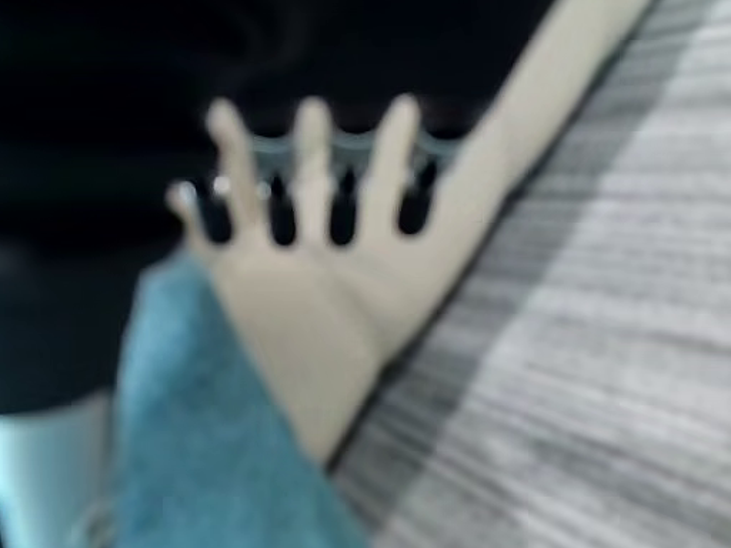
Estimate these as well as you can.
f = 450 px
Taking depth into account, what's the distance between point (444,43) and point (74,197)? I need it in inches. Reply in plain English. The distance is about 2.4 inches.
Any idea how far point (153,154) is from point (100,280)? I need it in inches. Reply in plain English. ~0.8 inches
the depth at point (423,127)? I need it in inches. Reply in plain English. It's about 4.1 inches away.
